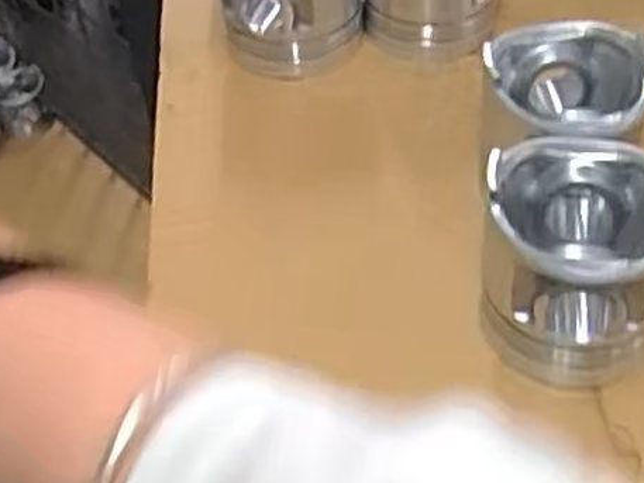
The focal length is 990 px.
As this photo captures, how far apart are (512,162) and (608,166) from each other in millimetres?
45

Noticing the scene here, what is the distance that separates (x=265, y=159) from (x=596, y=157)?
0.732 ft

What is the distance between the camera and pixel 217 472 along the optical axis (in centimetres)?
21.2

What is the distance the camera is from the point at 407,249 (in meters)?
0.565

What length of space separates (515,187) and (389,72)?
0.589ft

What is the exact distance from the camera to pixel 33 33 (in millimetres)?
1797

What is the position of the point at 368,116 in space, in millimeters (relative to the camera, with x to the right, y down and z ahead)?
(29, -75, 582)

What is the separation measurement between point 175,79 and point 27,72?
1.164 metres

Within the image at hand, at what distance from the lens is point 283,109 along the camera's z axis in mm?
592

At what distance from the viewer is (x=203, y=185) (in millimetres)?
592

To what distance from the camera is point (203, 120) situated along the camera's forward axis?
0.596m

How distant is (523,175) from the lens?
0.443 meters

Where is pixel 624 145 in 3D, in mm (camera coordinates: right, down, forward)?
(137, -43, 431)

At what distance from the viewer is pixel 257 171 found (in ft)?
1.938

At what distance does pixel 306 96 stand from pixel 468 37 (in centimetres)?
10.6

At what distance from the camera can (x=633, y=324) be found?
0.413 meters

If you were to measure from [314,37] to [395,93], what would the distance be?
0.193 feet

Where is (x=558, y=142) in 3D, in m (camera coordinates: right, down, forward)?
(0.108, -0.045, 0.437)
